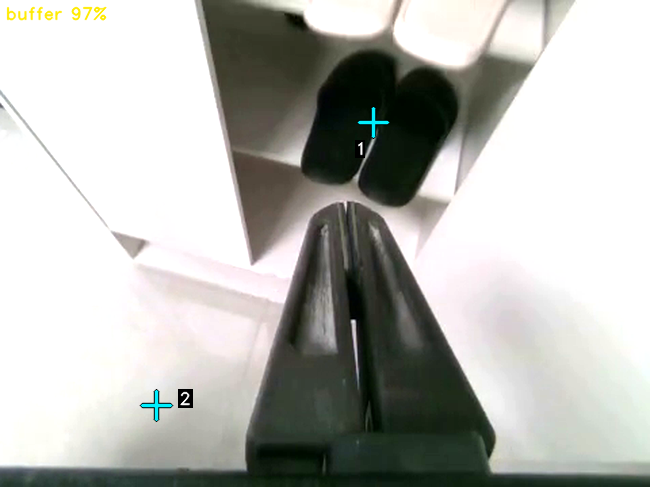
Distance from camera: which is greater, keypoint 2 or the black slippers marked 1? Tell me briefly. For keypoint 2 versus the black slippers marked 1, the deeper object is keypoint 2.
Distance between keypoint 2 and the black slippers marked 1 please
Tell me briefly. Keypoint 2 and the black slippers marked 1 sit about 65.2 cm from each other.
